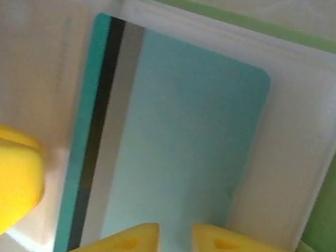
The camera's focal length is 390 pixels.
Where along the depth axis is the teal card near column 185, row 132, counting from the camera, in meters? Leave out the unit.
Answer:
0.101
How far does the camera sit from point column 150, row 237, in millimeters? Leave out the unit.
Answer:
84
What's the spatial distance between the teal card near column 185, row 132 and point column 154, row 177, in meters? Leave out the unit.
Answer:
0.016
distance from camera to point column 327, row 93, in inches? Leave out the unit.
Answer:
3.5
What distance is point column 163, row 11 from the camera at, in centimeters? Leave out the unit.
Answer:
10.4
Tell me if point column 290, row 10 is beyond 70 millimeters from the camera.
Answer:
yes
